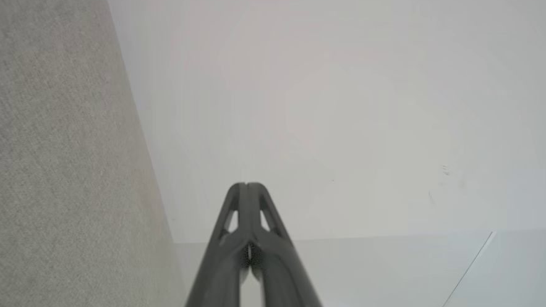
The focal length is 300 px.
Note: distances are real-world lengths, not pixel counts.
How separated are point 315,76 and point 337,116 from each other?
96 mm

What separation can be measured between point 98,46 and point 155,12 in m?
0.242

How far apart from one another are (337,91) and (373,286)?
2.324 ft

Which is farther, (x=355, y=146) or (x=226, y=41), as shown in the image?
(x=355, y=146)

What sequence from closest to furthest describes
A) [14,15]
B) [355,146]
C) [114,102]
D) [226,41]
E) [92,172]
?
[14,15] < [92,172] < [114,102] < [226,41] < [355,146]

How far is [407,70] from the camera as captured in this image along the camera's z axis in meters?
0.534

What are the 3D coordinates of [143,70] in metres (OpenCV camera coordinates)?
(-0.241, -0.157, 0.544)

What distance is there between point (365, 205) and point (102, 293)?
1.975 feet

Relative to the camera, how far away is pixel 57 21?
216mm

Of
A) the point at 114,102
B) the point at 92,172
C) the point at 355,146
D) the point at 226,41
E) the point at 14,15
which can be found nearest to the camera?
the point at 14,15

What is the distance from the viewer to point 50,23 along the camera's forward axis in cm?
20.6

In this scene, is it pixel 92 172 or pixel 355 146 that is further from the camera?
pixel 355 146

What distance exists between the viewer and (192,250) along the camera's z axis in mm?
894

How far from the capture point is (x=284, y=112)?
595 millimetres

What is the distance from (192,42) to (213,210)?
42.8 cm

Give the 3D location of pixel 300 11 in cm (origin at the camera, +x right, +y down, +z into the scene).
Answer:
(4.4, -23.0, 48.5)

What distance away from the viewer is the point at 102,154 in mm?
278

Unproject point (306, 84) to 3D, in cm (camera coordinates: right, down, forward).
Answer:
(6.1, -12.7, 56.1)

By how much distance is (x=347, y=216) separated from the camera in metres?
0.764

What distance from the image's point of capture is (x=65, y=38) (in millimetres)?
225

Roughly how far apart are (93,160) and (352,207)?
61.1cm

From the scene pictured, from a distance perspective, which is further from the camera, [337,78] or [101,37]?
[337,78]

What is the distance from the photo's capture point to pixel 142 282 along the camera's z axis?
37.8 centimetres
